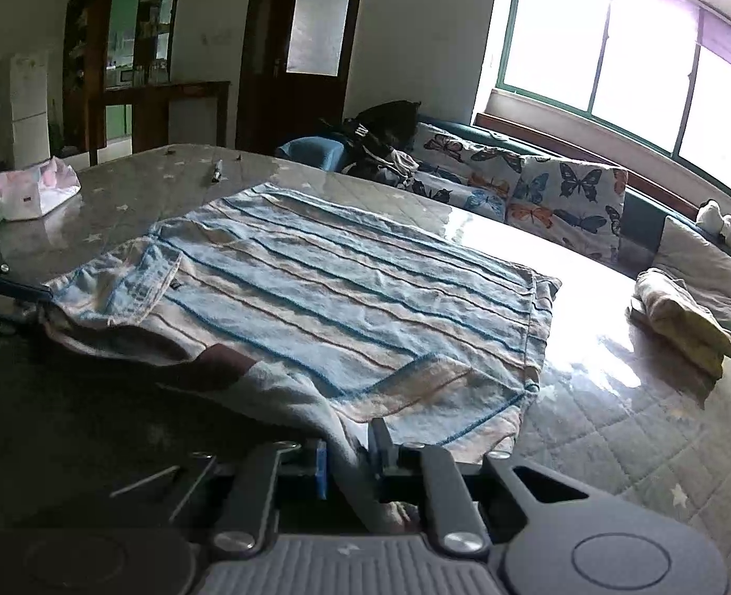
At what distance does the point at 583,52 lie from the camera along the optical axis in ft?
6.66

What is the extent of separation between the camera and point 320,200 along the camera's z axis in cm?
51.3

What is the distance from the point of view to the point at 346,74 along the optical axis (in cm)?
213.8

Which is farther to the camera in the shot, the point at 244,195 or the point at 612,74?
the point at 612,74

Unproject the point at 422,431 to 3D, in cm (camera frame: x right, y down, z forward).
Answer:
(3.4, 7.7, 21.4)

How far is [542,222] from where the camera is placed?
5.634 ft

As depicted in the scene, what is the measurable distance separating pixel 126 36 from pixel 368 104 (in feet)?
12.34

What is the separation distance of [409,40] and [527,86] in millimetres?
1005

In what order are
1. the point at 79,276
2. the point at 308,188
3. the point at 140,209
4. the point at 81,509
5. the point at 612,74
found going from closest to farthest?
the point at 81,509 → the point at 79,276 → the point at 140,209 → the point at 308,188 → the point at 612,74

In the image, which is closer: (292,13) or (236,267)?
(236,267)

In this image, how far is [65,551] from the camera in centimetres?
3.9

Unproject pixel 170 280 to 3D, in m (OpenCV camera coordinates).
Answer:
(-0.172, -0.018, 0.317)

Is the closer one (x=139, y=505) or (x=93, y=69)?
(x=139, y=505)

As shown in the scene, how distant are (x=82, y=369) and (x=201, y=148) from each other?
2.327ft

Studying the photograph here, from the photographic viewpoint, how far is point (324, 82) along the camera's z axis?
7.740ft

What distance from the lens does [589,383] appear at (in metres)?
0.29

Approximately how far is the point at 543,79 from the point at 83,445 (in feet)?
9.95

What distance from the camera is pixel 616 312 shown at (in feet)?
1.39

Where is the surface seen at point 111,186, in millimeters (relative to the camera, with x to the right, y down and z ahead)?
(-415, -194, 529)

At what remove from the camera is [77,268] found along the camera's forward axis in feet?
1.04

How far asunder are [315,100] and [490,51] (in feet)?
3.95

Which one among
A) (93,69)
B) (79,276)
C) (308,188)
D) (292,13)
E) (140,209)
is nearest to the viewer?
(79,276)

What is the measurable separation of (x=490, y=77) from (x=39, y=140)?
4.42 metres
